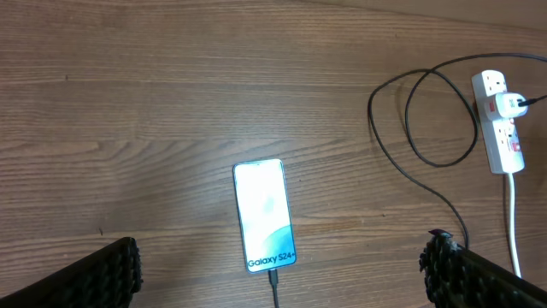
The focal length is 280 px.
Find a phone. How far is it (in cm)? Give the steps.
Position in the image: (259, 175)
Opposite edges: (257, 161), (272, 269)
Size in the image = √((272 − 257)² + (269 − 161)²) = 109 px
Physical size ≈ 15.8 cm
Distance = focal length × physical size ÷ size in the image = 280 × 15.8 ÷ 109 = 40.6 cm
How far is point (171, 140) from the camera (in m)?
0.402
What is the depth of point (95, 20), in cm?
40.3
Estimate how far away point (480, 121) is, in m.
0.555
